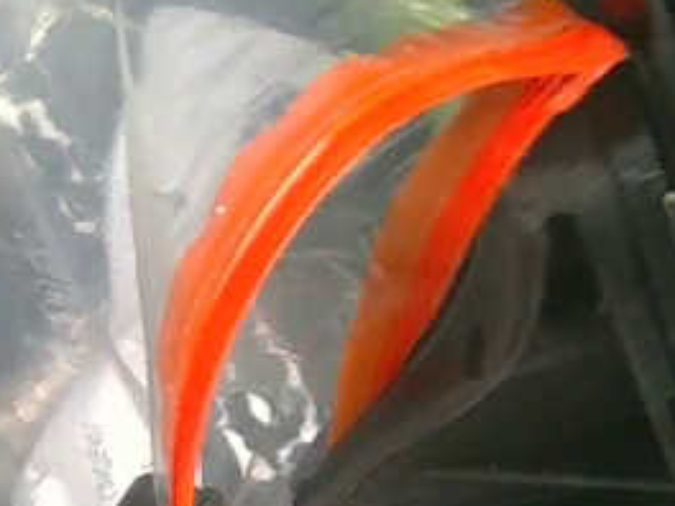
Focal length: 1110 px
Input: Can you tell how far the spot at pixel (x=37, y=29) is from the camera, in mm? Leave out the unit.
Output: 349
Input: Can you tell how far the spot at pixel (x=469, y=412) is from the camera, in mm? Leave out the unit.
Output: 180
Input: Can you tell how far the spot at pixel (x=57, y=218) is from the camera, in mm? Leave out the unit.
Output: 349
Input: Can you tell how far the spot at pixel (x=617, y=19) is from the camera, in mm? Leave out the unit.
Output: 153
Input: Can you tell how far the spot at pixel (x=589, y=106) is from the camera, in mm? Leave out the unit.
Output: 154
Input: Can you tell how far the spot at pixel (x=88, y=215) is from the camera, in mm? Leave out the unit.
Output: 353
